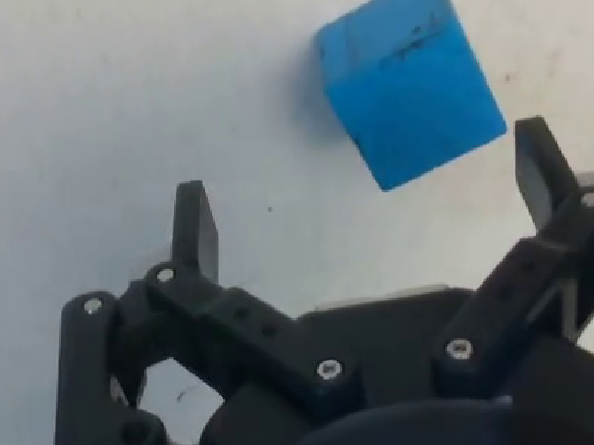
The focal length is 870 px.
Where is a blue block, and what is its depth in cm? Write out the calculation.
Location: (407, 91)
Endpoints: (367, 5), (446, 162)
Size in the image = sqrt((446 - 367)^2 + (162 - 5)^2) = 176 px
True size: about 6.6 cm
Depth = focal length * true size / size in the image = 870 * 6.6 / 176 = 32.6 cm
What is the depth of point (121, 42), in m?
0.348
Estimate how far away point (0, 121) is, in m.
0.371
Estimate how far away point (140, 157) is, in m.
0.379
